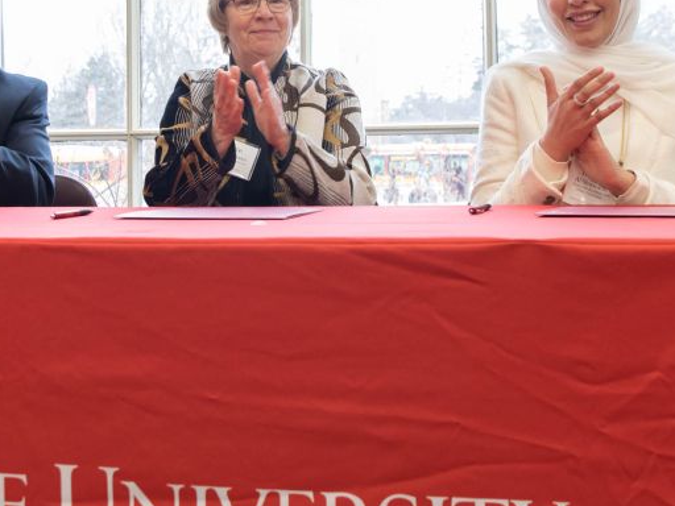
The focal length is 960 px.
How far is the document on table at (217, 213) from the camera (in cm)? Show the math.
Edges: (117, 214), (309, 214)
Real size ≈ 24.8 cm
Size in the image = 309 - 117 = 192 px
Distance = focal length * real size / size in the image = 960 * 24.8 / 192 = 124.0 cm
